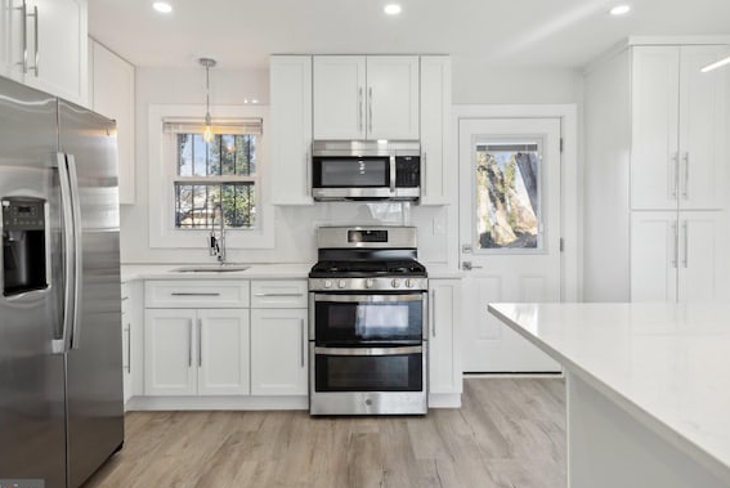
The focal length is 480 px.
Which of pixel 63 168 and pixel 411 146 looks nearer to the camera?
pixel 63 168

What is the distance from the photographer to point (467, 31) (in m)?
3.00

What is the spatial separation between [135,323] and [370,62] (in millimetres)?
2340

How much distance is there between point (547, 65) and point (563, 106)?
34 centimetres

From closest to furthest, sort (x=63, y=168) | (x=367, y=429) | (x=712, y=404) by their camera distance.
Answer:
1. (x=712, y=404)
2. (x=63, y=168)
3. (x=367, y=429)

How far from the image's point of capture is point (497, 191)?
12.5ft

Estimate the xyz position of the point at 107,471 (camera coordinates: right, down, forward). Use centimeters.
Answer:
(-127, 112, 240)

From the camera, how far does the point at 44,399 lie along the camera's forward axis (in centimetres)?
187

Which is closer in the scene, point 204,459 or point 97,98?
point 204,459

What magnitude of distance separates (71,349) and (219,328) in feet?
3.91

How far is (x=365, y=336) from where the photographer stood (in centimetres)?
307

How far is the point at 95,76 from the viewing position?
313 cm

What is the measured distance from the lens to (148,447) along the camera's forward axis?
8.79 feet

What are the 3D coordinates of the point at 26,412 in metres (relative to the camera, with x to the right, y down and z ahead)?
(-1.23, 0.61, 1.77)

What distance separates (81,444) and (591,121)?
3.76 m

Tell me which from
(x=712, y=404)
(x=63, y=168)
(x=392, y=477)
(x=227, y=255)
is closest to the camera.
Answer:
(x=712, y=404)

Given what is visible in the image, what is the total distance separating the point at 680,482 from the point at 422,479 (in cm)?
144

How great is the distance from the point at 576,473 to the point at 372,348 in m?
1.63

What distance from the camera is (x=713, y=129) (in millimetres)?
3096

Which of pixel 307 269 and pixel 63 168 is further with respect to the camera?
pixel 307 269

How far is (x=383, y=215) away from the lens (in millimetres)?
3714

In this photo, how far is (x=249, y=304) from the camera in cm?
315

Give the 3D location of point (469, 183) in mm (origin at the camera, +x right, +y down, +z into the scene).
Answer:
(824, -479, 3796)
